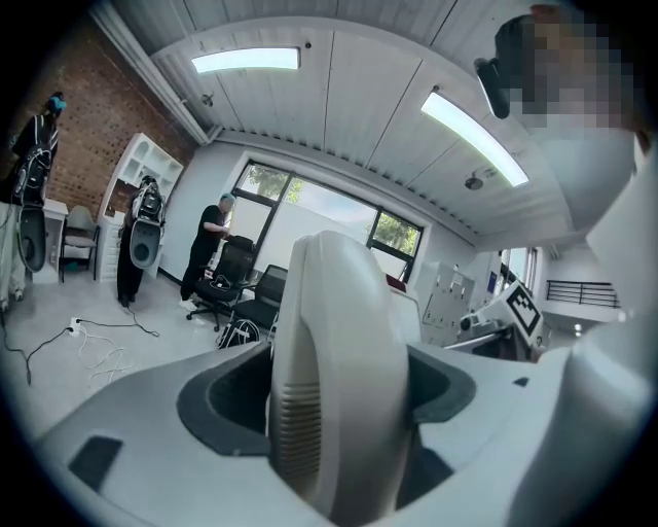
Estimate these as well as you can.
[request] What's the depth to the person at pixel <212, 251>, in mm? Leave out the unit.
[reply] 1757
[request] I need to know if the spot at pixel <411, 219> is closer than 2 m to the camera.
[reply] no
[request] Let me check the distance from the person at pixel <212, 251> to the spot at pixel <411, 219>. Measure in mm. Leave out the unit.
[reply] 3230
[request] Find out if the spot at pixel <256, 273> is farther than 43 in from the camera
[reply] yes
